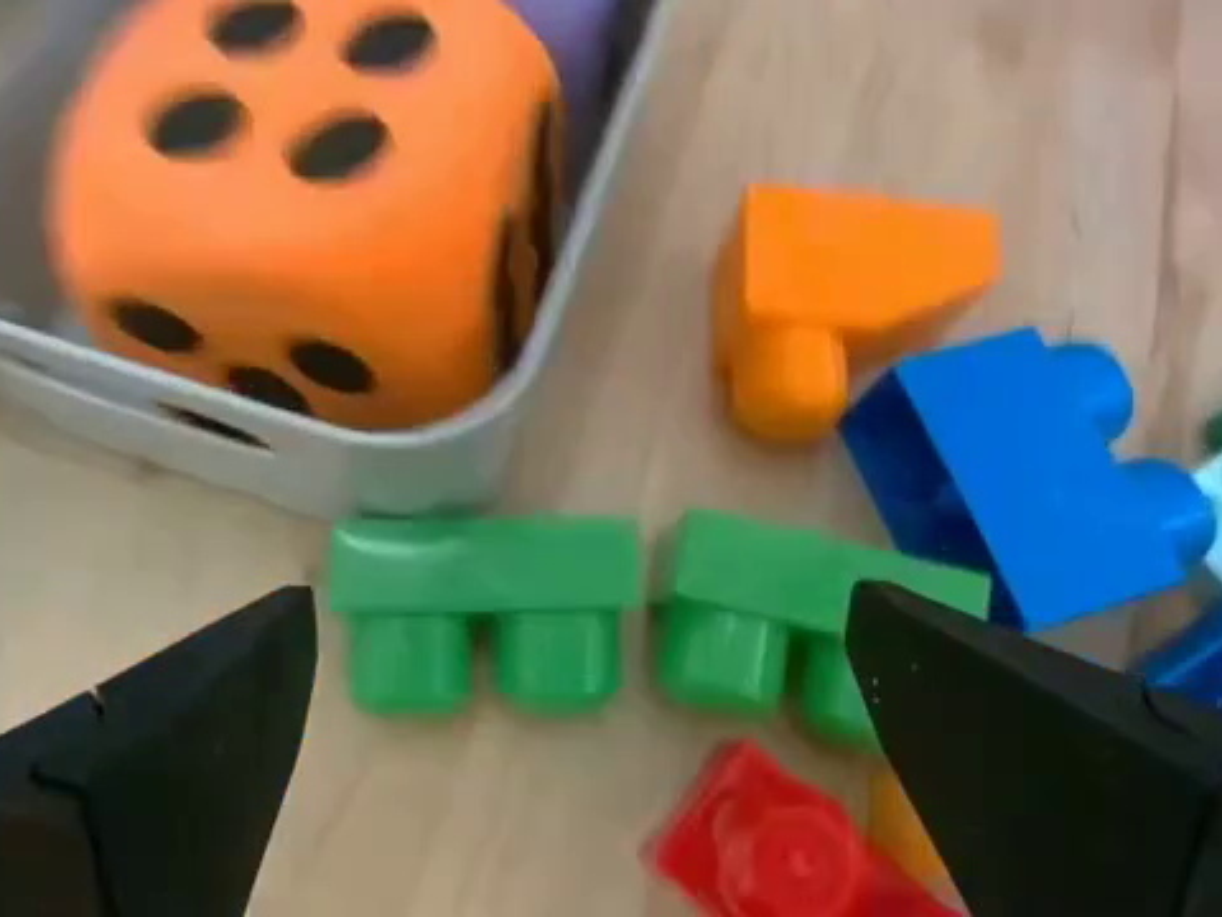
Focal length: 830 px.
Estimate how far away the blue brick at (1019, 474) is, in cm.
17.1
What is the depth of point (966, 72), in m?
0.26
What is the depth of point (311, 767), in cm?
18.1
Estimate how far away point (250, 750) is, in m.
0.09
